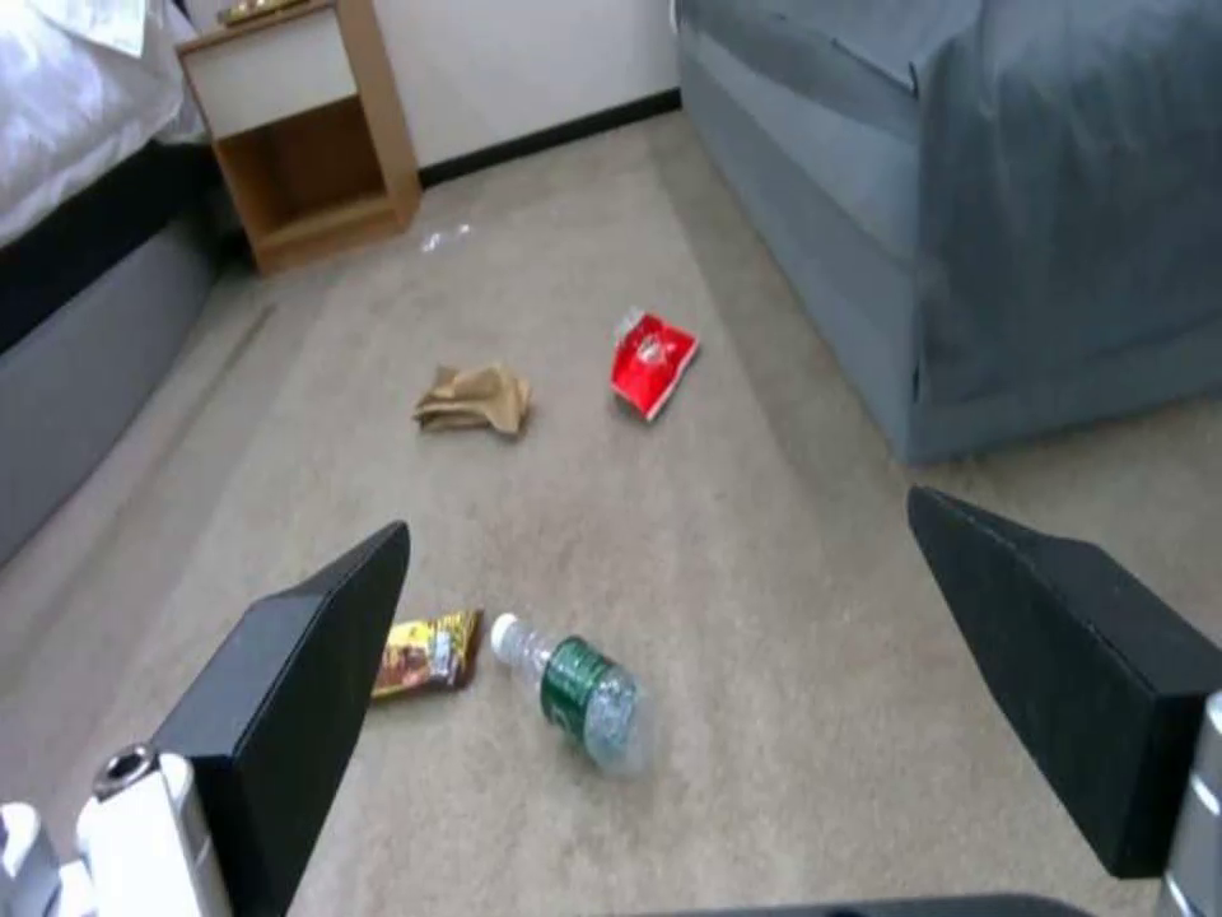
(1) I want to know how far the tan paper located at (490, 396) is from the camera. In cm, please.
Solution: 87.8 centimetres
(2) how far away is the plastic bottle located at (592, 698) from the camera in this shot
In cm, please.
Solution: 47.8 centimetres
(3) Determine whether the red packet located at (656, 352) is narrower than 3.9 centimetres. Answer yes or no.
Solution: no
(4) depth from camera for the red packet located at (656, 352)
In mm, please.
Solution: 875 millimetres
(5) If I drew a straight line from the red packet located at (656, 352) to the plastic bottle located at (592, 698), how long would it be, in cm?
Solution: 47.2 centimetres
